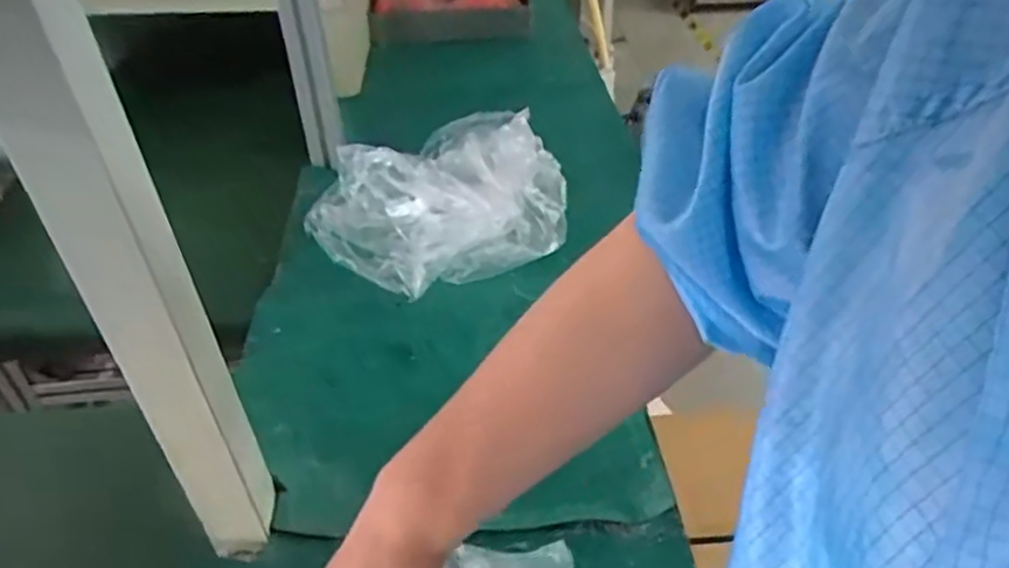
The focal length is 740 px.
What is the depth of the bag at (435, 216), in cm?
86.2
